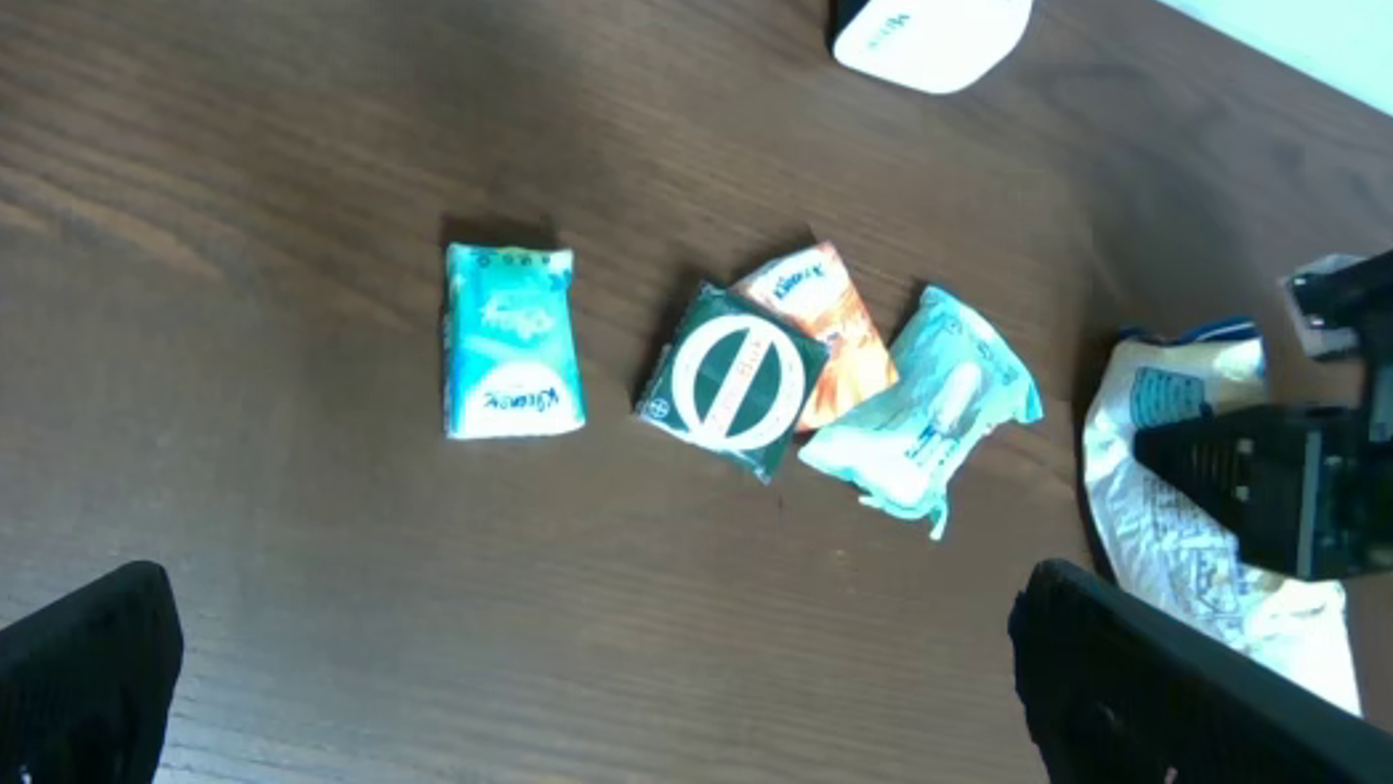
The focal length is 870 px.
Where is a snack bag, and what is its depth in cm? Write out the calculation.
Pixel: (514, 381)
Edge pixels: (514, 248), (514, 434)
Size in the image = 434 - 248 = 186 px
Real size ≈ 7.2 cm
Distance from the camera = focal length * real size / size in the image = 870 * 7.2 / 186 = 33.7 cm
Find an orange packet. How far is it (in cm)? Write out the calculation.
Pixel: (804, 288)
Edge pixels: (784, 259), (851, 406)
Size in the image = sqrt((851 - 784)^2 + (406 - 259)^2) = 162 px
Real size ≈ 7.2 cm
Distance from the camera = focal length * real size / size in the image = 870 * 7.2 / 162 = 38.7 cm
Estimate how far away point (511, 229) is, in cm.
37.8
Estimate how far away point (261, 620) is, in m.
0.311
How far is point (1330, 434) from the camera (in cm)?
34.6
